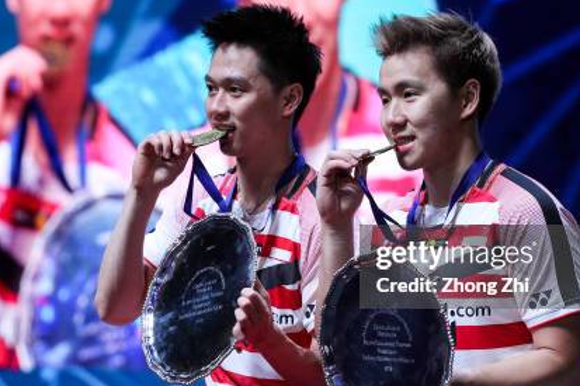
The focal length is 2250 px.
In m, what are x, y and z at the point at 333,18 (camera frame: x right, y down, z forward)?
(0.16, -0.62, 8.04)

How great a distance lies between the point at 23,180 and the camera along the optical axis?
8895 mm

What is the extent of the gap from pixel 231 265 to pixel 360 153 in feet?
1.27

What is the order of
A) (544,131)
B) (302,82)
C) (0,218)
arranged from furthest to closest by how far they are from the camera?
(0,218), (544,131), (302,82)

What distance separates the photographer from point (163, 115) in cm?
857

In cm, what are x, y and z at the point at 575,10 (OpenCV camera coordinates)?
(92, -59, 728)

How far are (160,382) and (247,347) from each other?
10.7ft

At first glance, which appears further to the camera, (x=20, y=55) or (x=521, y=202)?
(x=20, y=55)

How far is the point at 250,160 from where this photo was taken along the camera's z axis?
5.43m

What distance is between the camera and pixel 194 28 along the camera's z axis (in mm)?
8556

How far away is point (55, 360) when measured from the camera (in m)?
8.62

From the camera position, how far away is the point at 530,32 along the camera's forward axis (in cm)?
742

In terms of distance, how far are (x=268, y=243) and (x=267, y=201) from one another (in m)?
0.19

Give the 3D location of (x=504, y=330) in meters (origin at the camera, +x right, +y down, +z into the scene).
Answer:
(0.44, 0.28, 4.62)

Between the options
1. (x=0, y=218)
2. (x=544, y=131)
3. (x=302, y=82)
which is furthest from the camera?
(x=0, y=218)

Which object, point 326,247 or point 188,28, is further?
point 188,28

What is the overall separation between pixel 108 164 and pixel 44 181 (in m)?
0.29

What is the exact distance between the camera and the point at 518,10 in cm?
745

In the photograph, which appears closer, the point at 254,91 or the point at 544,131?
the point at 254,91

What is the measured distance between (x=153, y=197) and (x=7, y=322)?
3.67 m

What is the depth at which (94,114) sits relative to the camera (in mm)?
8807

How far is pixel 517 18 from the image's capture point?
7.45 metres

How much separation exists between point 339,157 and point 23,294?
4147 mm
